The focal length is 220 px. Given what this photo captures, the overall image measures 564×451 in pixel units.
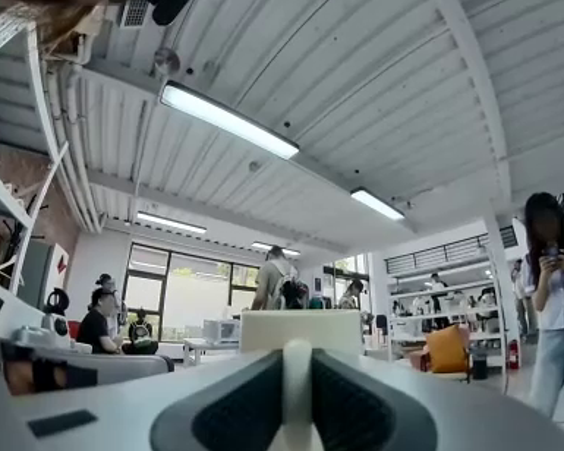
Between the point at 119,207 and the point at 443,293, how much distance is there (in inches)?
251.93

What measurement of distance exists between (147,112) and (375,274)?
6.360 metres

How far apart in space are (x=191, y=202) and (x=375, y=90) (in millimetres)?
3199

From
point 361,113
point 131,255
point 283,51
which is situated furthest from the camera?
point 131,255

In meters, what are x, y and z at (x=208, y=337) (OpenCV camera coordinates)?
(-0.859, 1.277, 2.319)

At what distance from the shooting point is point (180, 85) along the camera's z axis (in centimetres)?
144.1

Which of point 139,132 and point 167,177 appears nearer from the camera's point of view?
point 139,132

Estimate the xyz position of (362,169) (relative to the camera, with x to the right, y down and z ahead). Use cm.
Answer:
(106.5, -76.4, 281.8)

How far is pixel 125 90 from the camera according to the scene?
1608mm

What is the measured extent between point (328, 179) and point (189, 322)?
4751mm

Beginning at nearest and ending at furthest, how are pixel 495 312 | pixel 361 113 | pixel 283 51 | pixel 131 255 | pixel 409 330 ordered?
pixel 283 51
pixel 361 113
pixel 495 312
pixel 409 330
pixel 131 255

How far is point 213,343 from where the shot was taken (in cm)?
215.9

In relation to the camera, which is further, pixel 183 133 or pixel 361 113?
pixel 183 133

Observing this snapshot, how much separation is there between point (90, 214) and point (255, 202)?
3.213 metres

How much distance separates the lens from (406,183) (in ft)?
9.992

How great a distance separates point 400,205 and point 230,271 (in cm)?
462.2

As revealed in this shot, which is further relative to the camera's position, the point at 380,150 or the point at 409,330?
the point at 409,330

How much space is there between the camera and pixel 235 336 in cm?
250.6

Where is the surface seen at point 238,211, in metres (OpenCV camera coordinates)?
(-0.810, -0.261, 4.070)

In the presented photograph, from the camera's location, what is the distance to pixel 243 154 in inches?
105.56

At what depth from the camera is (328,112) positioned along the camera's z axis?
6.671ft

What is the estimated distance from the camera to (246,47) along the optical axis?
1.503 m

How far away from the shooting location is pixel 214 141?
8.131 feet
